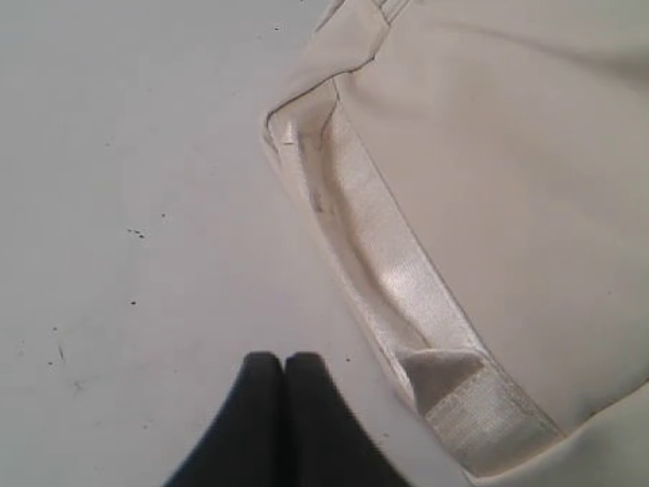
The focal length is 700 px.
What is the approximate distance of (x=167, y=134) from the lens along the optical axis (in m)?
0.364

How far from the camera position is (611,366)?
226 millimetres

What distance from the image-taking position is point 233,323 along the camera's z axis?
285 mm

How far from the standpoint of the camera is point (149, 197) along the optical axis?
0.330 metres

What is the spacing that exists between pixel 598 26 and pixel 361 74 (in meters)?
0.140

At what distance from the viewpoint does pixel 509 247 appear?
25.7 cm

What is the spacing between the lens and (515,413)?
240mm

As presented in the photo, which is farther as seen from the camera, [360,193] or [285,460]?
[360,193]

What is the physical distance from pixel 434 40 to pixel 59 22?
24.7 centimetres

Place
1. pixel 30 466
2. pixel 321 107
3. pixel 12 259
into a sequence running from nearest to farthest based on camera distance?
1. pixel 30 466
2. pixel 12 259
3. pixel 321 107

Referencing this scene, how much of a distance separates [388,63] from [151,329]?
173 mm

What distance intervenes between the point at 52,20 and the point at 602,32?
1.092 feet

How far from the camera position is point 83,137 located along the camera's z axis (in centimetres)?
35.5

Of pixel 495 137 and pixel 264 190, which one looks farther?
pixel 264 190

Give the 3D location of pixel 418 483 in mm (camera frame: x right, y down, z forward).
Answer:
(32, 81, 247)

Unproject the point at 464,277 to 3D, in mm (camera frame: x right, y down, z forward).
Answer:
(51, 13, 265)

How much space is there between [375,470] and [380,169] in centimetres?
24.3

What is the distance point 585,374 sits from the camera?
0.229m

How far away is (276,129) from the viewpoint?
382 mm

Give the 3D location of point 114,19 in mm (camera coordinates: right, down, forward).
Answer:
(-135, -144, 439)

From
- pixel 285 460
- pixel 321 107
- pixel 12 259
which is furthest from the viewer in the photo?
pixel 321 107

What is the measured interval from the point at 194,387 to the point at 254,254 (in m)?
0.073

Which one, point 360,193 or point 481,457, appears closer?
point 481,457
